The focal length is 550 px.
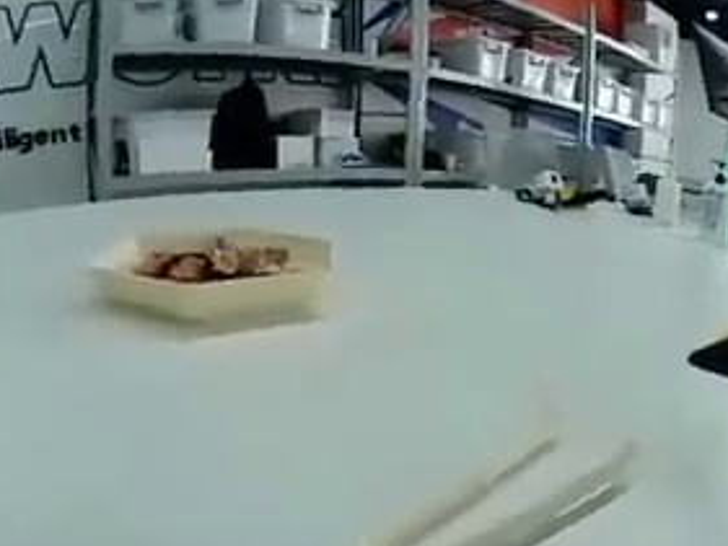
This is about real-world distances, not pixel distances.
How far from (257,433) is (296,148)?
2.499 meters

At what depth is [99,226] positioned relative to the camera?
748 mm

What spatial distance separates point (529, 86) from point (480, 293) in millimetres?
2919

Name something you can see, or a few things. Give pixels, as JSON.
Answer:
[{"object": "shallow cream tray", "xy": [218, 280]}]

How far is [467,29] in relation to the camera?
3406 millimetres

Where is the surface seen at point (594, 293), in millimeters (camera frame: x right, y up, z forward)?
(243, -16, 541)

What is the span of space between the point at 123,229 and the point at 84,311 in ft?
1.214

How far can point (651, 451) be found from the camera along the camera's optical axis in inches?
9.69

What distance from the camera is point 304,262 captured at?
19.81 inches

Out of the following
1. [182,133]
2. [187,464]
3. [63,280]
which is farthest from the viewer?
[182,133]

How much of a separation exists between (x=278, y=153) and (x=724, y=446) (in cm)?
249.3

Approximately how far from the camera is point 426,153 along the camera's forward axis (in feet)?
9.701

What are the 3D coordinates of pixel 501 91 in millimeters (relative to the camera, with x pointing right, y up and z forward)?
(840, 1114, 3136)

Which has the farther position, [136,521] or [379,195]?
[379,195]

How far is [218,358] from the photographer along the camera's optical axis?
0.321 metres

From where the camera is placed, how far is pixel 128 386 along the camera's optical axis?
10.81 inches

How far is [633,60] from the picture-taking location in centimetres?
380.7

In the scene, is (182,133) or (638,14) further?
(638,14)
